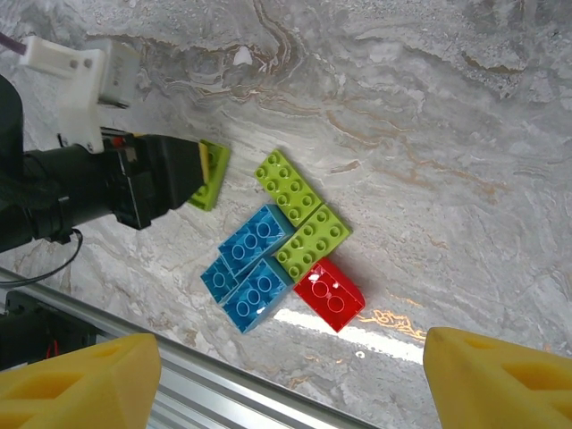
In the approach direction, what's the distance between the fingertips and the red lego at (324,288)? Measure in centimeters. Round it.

15 cm

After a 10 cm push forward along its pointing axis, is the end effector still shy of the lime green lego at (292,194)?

yes

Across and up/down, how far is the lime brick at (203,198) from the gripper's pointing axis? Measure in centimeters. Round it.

left: 8 cm and down: 6 cm

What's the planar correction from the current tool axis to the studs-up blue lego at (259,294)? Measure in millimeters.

left: 24 mm and down: 113 mm

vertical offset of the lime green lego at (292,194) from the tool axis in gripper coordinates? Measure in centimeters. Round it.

down: 4 cm

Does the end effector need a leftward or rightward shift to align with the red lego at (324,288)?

right

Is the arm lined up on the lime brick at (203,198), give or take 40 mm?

no

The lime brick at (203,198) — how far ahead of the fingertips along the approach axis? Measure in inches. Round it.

10 in

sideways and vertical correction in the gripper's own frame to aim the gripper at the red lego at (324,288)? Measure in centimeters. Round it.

right: 3 cm and down: 9 cm

